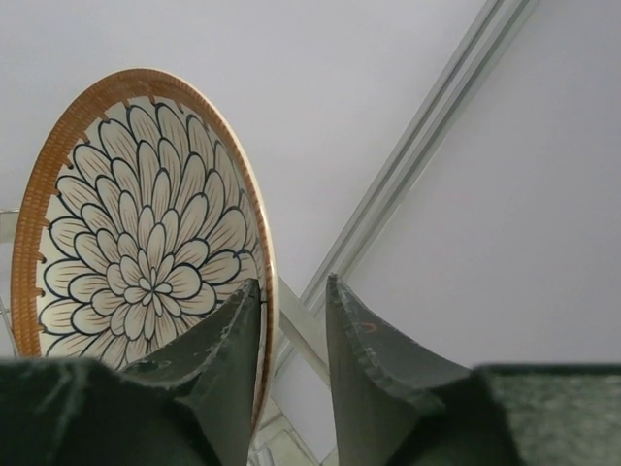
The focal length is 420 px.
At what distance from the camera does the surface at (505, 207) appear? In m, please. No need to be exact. I'd say 0.42 m.
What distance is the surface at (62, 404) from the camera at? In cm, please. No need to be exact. I'd estimate 3 cm.
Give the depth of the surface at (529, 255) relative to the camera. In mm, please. The camera is 391 mm from the surface at (529, 255).
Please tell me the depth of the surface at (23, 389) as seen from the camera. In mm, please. Roughly 31 mm from the viewpoint.
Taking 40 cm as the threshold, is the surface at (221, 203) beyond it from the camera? nope
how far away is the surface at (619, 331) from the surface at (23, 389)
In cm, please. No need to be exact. 40 cm or so.
